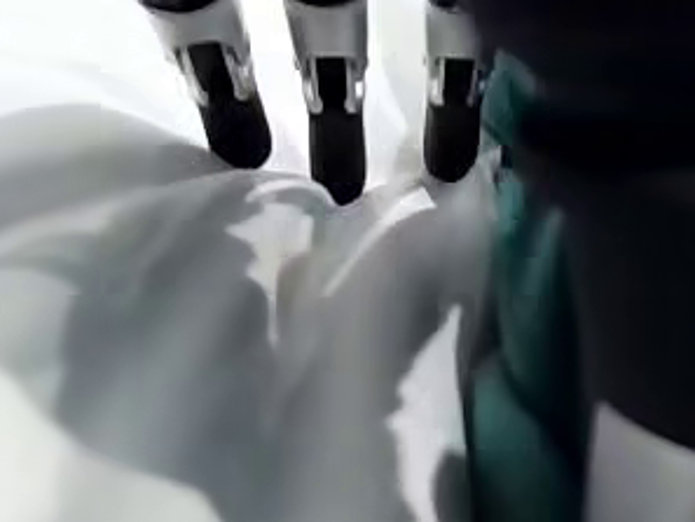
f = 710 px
**As seen in the photo, which lies farther from the camera: the spot at (270,410) or the spot at (555,73)? Tell me briefly.**
The spot at (270,410), I'd say.

**Distance of the spot at (5,476) from the lens? A rough figure will do. Tell me briefly.**
Close to 4 inches.

**Camera distance of the spot at (87,340)? A rough figure will do. Tell me briefly.**
About 4 inches from the camera.

**For this image, determine the depth of the spot at (551,167). A rough figure will do. Tell me briefly.**
Approximately 3 inches.

**Does the spot at (546,441) or the spot at (609,235) sit farther from the camera? Answer in a sentence.**
The farther one is the spot at (546,441).

**Quick check: how far is the spot at (546,441) from the spot at (555,73)? A rough figure will do. Tell me briefly.**
About 2 inches.

